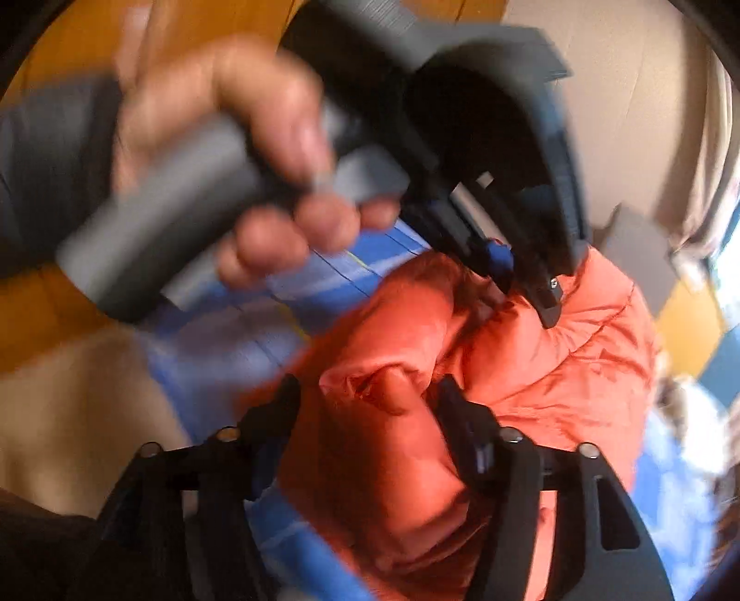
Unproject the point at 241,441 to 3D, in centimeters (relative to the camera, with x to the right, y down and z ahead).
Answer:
(-3.9, 4.0, 7.4)

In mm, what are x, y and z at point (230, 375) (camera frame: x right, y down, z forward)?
(-121, 57, 224)

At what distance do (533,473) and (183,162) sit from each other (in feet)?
0.370

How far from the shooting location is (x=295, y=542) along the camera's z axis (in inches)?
5.78

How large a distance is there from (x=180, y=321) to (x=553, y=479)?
1.025ft

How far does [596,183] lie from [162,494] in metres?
1.506

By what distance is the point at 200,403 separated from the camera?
0.643 feet

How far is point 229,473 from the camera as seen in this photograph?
0.201 feet

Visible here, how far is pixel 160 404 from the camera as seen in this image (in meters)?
0.182

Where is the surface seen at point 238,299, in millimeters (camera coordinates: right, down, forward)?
(-142, -12, 290)

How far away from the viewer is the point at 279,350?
10.15 inches

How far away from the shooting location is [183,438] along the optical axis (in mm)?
171

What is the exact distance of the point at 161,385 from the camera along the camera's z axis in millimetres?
194

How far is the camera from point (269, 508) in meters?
0.160

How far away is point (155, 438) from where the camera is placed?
161mm
